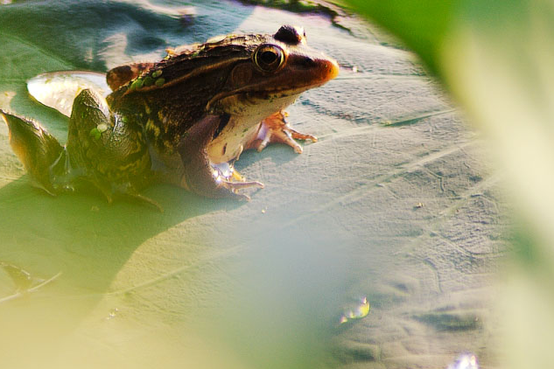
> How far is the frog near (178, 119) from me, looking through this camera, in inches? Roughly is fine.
Looks like 7 inches.
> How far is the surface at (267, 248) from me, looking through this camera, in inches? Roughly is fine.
Looks like 6 inches.
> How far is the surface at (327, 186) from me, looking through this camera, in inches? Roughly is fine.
Looks like 6 inches.
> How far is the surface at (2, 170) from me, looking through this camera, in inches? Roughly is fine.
Looks like 6 inches.
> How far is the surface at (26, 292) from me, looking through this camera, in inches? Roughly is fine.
Looks like 5 inches.
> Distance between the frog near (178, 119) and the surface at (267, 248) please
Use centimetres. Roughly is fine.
Approximately 4 centimetres.
